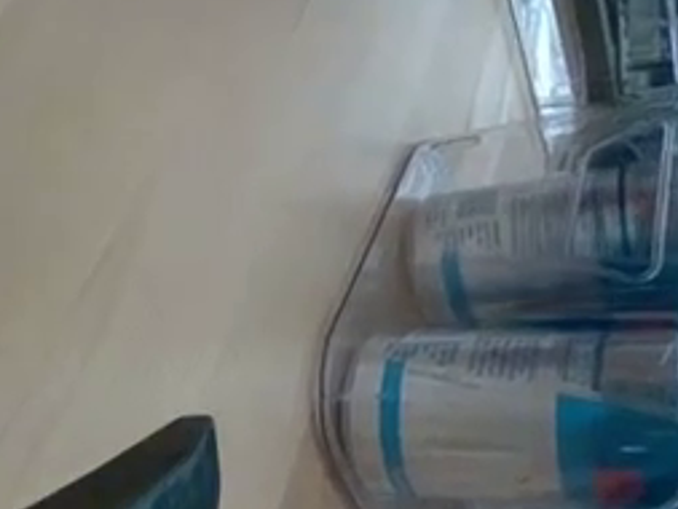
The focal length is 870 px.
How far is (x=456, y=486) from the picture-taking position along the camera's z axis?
25.2 cm

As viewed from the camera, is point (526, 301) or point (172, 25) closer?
point (172, 25)

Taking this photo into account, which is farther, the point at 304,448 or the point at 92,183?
the point at 304,448

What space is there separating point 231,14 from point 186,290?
0.076 m

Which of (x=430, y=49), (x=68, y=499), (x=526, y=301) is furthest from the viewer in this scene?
(x=430, y=49)

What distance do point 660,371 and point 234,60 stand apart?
141mm

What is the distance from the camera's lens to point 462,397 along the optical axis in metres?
0.247

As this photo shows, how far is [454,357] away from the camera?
25.7 cm

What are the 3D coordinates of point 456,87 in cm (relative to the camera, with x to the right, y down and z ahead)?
(5.4, -7.6, 39.8)

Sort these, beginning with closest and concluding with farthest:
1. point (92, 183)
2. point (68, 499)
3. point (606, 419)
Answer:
point (68, 499) < point (92, 183) < point (606, 419)

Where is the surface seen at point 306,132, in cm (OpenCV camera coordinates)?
(-0.9, -3.7, 26.8)

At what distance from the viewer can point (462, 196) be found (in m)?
0.317

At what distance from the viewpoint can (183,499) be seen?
88 mm

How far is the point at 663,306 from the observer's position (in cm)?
25.9

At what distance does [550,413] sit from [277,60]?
12.6cm

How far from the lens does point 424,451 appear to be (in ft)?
0.826

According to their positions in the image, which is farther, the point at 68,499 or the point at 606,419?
the point at 606,419

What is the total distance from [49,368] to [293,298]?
9.7cm

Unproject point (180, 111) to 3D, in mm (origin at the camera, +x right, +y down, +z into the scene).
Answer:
(-38, -34, 212)

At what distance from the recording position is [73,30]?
0.594 feet

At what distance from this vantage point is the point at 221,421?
21.9cm

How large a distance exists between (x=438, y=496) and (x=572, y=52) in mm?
452
